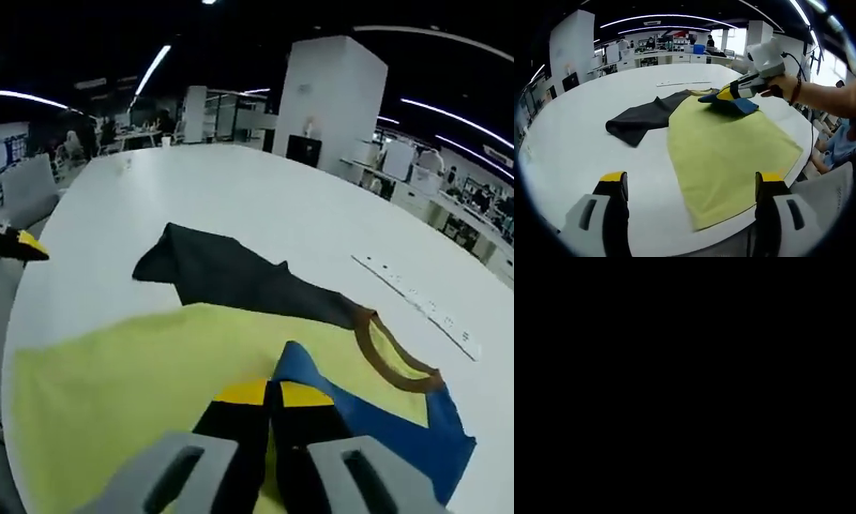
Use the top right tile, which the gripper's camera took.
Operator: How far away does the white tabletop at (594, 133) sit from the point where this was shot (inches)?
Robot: I'd estimate 9.4 in.
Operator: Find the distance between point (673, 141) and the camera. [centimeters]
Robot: Close to 24.4 cm.
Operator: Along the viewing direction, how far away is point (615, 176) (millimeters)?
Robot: Approximately 75 mm.
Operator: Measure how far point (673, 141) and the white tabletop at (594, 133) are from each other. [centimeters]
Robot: Around 24.1 cm, point to point.
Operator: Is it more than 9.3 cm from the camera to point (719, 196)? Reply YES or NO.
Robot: YES
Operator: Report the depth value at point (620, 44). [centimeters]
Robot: Approximately 269.4 cm.
